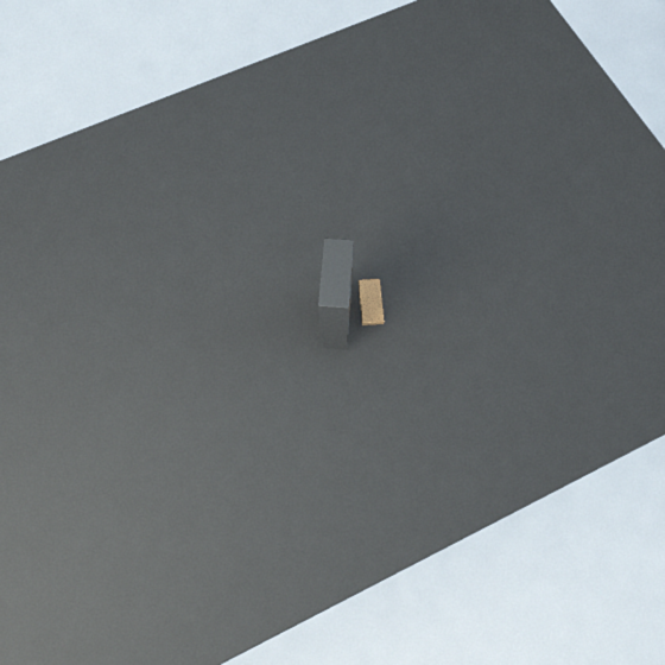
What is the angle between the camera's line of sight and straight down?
18 deg.
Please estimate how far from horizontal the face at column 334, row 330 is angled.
90 deg.
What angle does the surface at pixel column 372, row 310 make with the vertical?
90 deg.
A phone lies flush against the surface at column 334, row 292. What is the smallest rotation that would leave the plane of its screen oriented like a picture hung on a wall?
90 deg.
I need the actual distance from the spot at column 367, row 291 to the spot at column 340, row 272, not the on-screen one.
6 inches.
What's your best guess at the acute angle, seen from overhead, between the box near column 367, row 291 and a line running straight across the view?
86 deg.
